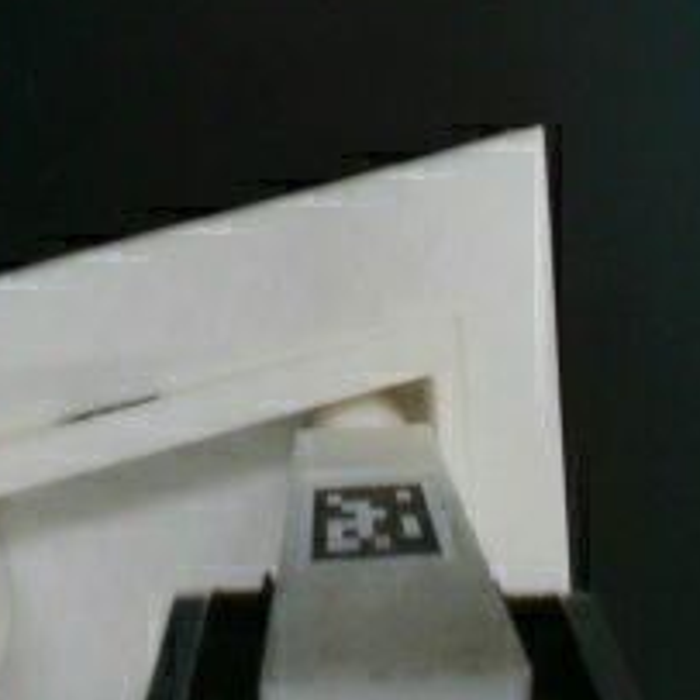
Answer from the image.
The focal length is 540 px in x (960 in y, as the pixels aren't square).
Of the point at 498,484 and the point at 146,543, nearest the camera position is the point at 498,484.
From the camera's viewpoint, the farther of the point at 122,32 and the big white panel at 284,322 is the point at 122,32.
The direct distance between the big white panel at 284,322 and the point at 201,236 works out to 2.1 cm.
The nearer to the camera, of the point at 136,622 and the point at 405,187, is the point at 405,187.
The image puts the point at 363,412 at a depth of 12.6 cm.
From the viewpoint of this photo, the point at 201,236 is 12.1 cm away.
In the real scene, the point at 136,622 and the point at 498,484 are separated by 10.7 cm, point to point.
